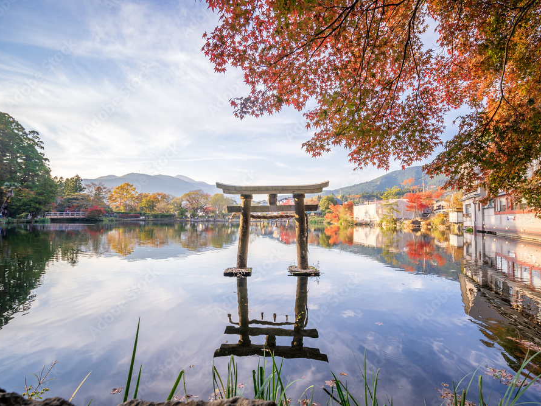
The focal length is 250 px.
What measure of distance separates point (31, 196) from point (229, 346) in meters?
42.0

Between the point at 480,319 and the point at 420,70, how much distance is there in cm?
525

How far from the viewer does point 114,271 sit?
29.6 feet

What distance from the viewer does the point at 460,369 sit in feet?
11.0

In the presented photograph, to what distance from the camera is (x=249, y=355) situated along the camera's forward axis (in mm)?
3779

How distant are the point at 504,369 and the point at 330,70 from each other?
206 inches

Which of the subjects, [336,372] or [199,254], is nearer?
[336,372]

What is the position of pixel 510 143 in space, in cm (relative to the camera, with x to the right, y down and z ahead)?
(397, -97, 401)

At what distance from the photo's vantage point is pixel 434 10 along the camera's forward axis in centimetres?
491

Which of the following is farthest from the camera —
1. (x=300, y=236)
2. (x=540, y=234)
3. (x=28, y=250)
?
(x=540, y=234)

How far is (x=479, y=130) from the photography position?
13.1 ft

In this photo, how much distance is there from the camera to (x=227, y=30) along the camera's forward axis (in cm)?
395

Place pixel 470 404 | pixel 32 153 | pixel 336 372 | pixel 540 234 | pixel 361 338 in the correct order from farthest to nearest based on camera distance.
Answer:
pixel 32 153 → pixel 540 234 → pixel 361 338 → pixel 336 372 → pixel 470 404

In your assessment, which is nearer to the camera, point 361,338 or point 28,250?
point 361,338

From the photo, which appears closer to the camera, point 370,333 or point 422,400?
point 422,400

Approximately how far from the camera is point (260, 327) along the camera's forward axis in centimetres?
466

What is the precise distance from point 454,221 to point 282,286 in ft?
124

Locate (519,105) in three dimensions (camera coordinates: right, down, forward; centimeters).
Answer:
(438, -171, 426)

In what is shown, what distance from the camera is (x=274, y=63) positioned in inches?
156

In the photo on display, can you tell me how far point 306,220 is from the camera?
919 cm

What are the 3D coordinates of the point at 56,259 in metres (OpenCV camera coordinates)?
(-8.93, 2.38, 10.81)

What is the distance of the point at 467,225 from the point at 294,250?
1162 inches

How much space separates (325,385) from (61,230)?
32.1 meters
